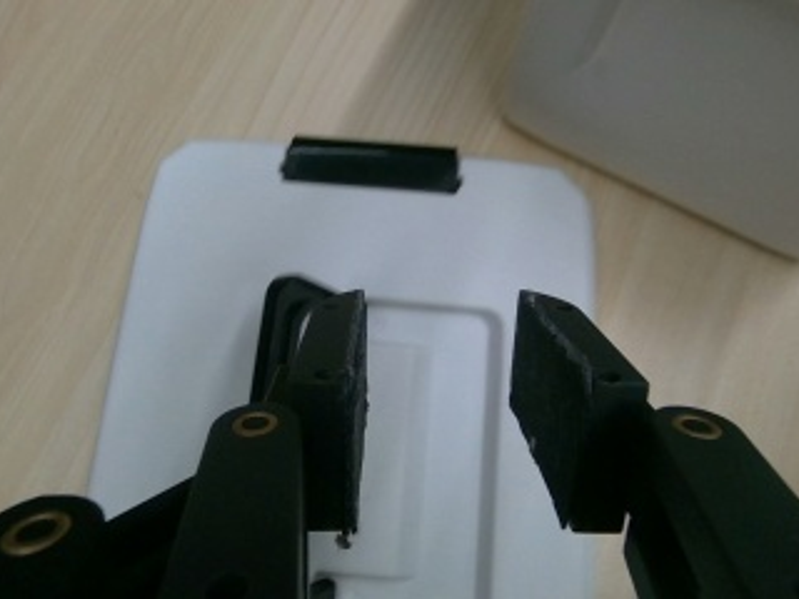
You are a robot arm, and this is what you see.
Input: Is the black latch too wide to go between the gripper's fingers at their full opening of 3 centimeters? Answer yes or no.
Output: no
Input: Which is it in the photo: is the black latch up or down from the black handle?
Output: up
